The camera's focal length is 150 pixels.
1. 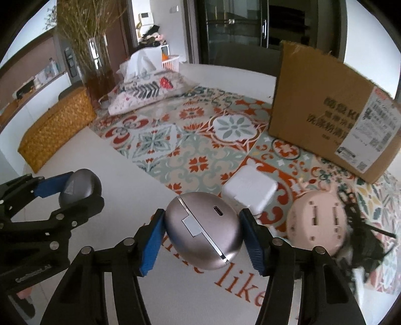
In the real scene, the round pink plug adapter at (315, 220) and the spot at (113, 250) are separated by 15.4 centimetres, point to point.
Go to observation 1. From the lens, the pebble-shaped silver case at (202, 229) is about 9.4 centimetres away.
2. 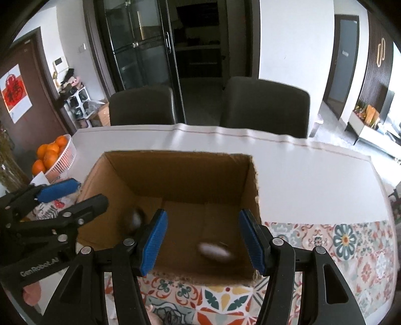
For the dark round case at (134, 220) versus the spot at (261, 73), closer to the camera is the dark round case at (134, 220).
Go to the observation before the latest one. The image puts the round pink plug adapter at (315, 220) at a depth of 10.5 centimetres.
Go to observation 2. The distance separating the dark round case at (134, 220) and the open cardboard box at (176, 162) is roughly 13.1 centimetres.
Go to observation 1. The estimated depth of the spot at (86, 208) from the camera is 9.7 centimetres.
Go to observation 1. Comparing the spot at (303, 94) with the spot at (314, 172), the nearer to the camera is the spot at (303, 94).
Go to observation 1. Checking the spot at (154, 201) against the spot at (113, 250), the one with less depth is the spot at (113, 250).
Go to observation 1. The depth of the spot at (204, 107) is 30.2 centimetres.
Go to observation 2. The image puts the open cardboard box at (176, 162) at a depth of 21.6 centimetres.
